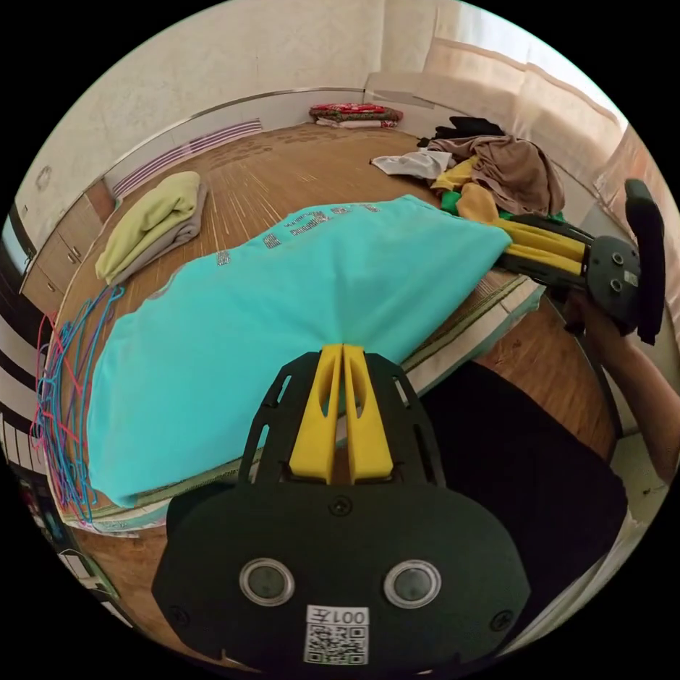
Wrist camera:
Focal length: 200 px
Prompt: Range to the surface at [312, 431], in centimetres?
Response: 7.2 centimetres.

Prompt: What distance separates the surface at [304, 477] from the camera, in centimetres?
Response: 5.9 centimetres.

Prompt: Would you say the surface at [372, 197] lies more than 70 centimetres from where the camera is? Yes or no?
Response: No.

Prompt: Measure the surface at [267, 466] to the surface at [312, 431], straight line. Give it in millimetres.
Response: 21 millimetres.

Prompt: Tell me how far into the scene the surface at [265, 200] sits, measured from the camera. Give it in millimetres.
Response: 374 millimetres.

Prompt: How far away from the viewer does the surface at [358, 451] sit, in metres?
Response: 0.065 metres.

